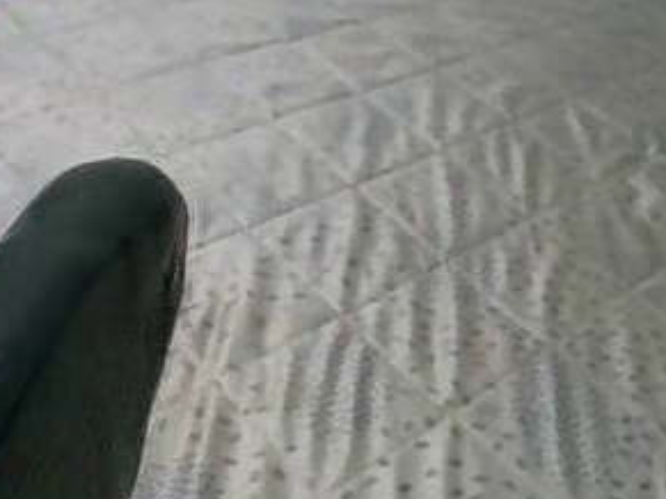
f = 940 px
Q: Tell me which of the surface at (461,481) and the surface at (17,8) is more distant from the lens. Reply in plain English.
A: The surface at (17,8) is further away.
Q: What is the depth value of the surface at (543,19)? Reply in plain English.
A: Estimated at 96.3 cm.
Q: Next: the surface at (120,486) or the surface at (236,181), which is closer to the camera? Reply in plain English.
A: That's the surface at (120,486).
Q: is the surface at (294,12) behind the surface at (529,406) depth-wise
Answer yes or no.
A: Yes.
